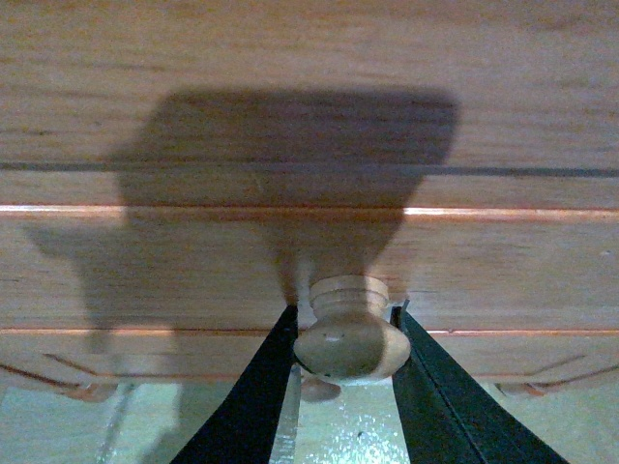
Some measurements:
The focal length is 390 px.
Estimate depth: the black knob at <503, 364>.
not found
How far is the point at <602, 302> from me, looking through this camera?
4 inches
